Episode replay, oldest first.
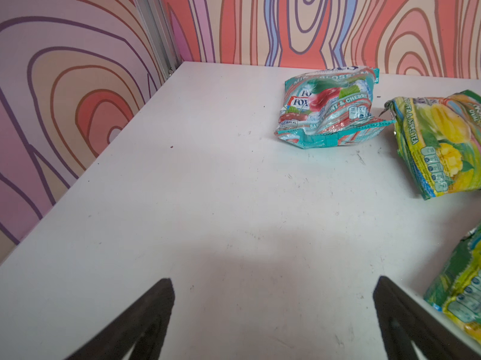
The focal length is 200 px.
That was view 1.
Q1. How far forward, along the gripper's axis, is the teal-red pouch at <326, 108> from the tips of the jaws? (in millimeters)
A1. 177 mm from the fingertips.

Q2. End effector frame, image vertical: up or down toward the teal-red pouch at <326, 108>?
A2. Up, toward the teal-red pouch at <326, 108>.

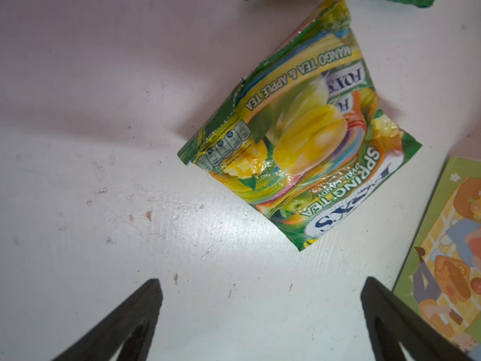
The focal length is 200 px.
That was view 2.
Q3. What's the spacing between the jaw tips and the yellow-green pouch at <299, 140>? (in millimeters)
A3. Something like 84 mm.

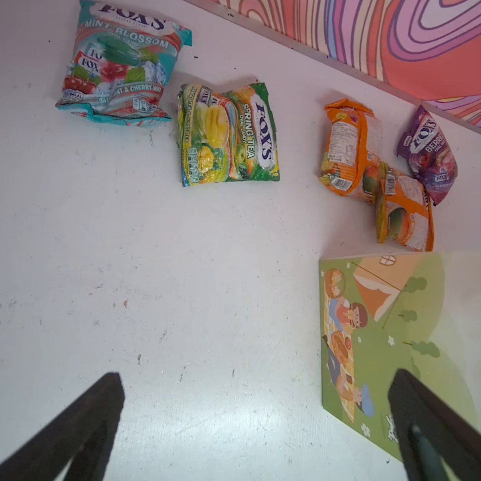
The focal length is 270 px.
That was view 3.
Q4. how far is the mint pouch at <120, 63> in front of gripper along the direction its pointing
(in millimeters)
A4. Roughly 299 mm.

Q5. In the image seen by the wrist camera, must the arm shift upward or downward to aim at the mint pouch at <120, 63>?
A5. That's a move up.

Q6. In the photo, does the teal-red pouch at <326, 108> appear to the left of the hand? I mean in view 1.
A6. Nope.

